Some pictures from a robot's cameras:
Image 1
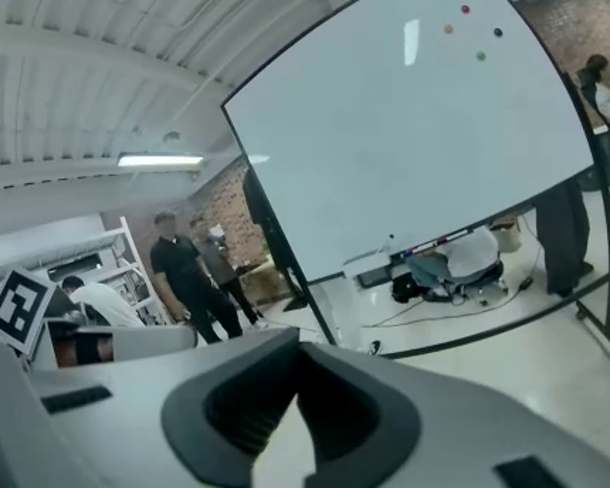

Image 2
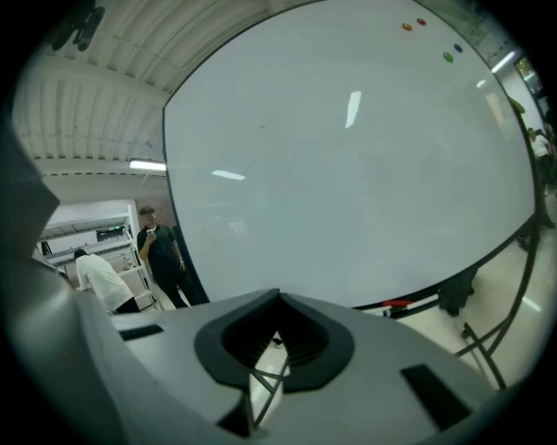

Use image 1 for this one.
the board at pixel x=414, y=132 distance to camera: 57.8 centimeters
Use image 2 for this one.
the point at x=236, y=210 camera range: 28.6 centimeters
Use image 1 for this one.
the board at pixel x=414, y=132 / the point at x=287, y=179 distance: 48.6 centimeters
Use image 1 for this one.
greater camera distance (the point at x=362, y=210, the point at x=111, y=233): The point at x=111, y=233
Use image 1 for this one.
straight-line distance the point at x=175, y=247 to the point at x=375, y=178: 206.4 centimeters
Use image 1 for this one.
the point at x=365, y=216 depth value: 72.7 centimeters
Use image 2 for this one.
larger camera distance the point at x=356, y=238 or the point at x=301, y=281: The point at x=301, y=281
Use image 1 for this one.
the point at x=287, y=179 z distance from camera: 80.9 centimeters
